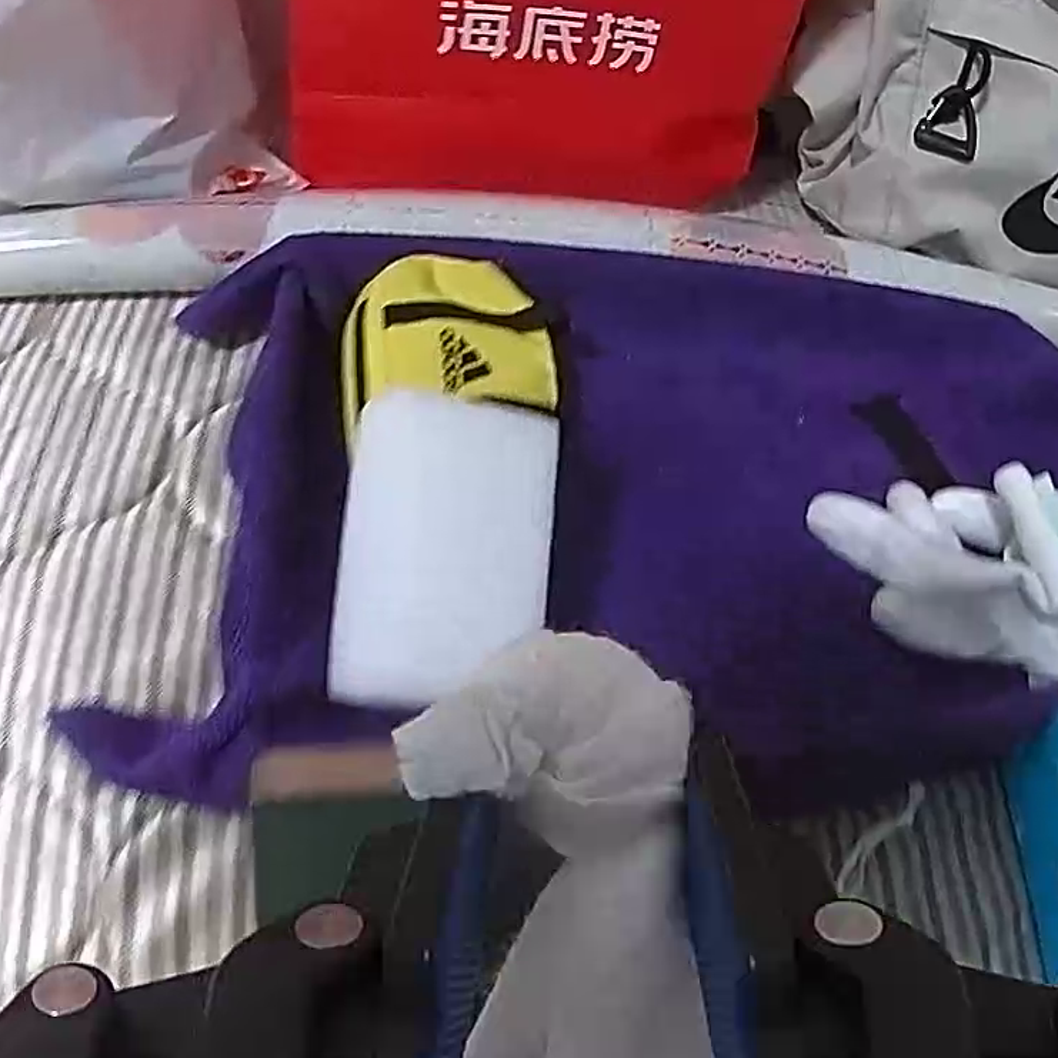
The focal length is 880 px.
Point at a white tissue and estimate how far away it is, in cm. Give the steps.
Location: (450, 507)
Edge pixels: (342, 543), (548, 561)
Size in the image = √((548 - 342)² + (561 - 543)²) = 207 px
True size ≈ 5.4 cm
Distance from the camera = focal length × true size / size in the image = 880 × 5.4 / 207 = 23.0 cm
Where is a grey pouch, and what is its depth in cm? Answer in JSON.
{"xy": [973, 114], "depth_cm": 36.9}
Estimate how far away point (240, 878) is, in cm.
21.3
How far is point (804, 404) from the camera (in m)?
0.357
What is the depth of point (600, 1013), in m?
0.106
